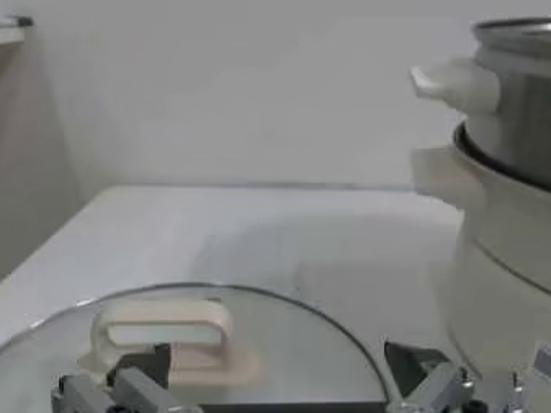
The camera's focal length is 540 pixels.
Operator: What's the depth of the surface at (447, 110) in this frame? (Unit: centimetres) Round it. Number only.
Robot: 67
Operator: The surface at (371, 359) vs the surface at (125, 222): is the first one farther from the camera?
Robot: No
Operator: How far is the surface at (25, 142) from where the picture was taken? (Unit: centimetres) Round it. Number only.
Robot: 72
